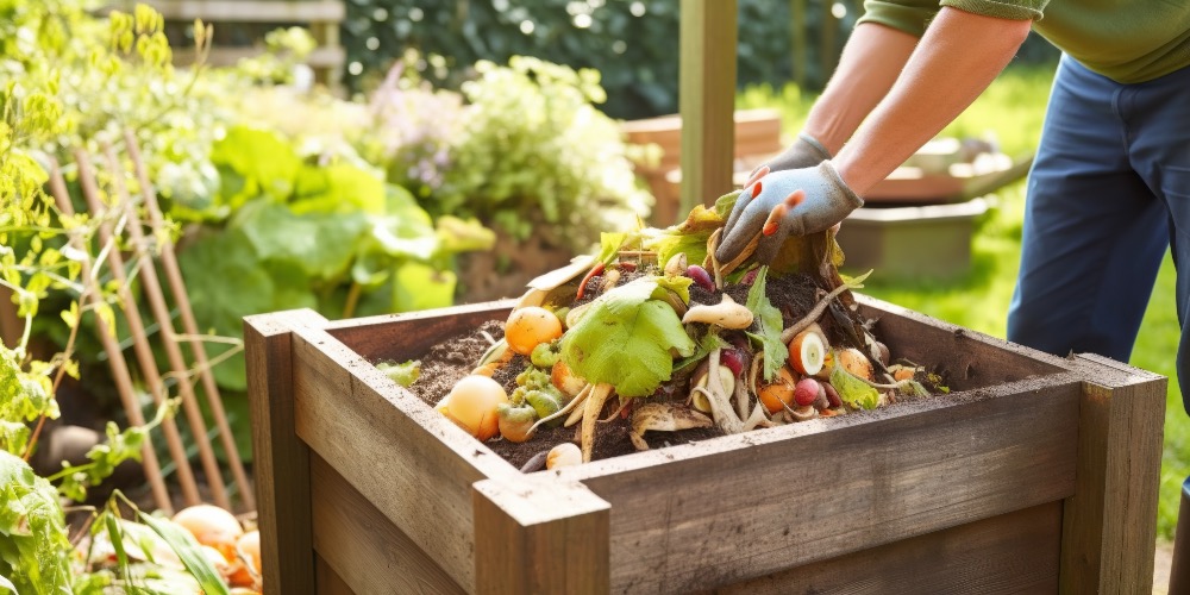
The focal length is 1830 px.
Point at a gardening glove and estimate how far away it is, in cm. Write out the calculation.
Position in the image: (784, 210)
Opposite edges: (715, 250), (844, 182)
Size in the image = √((844 − 715)² + (250 − 182)²) = 146 px
Actual size ≈ 16.1 cm
Distance = focal length × actual size ÷ size in the image = 1830 × 16.1 ÷ 146 = 201.8 cm
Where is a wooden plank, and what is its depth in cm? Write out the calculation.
Position in the image: (956, 349)
Opposite edges: (863, 313), (1072, 368)
Size in the image = √((1072 − 863)² + (368 − 313)²) = 216 px
Actual size ≈ 25.6 cm
Distance = focal length × actual size ÷ size in the image = 1830 × 25.6 ÷ 216 = 216.9 cm
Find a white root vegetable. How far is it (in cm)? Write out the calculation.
Position in the image: (820, 308)
Opposite edges: (781, 340), (871, 271)
Size in the image = √((871 − 781)² + (340 − 271)²) = 113 px
Actual size ≈ 12.8 cm
Distance = focal length × actual size ÷ size in the image = 1830 × 12.8 ÷ 113 = 207.3 cm
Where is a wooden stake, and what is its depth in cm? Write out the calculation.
Position in the image: (192, 326)
Opposite edges: (127, 133), (249, 508)
Size in the image = √((249 − 127)² + (508 − 133)²) = 394 px
Actual size ≈ 72.3 cm
Distance = focal length × actual size ÷ size in the image = 1830 × 72.3 ÷ 394 = 335.8 cm
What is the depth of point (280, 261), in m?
3.725
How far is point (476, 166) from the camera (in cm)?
449.5
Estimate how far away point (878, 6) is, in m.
2.364
